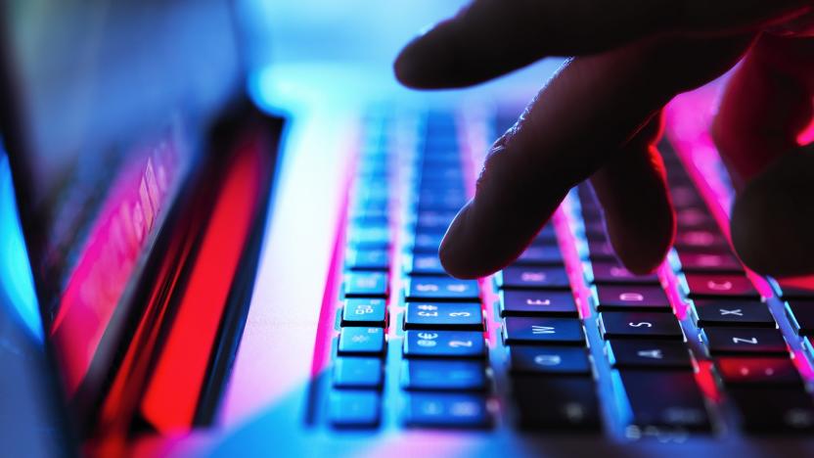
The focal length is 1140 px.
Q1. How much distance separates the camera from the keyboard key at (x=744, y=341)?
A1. around 0.205 m

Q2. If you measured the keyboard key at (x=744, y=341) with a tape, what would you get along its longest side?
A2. around 0.015 m

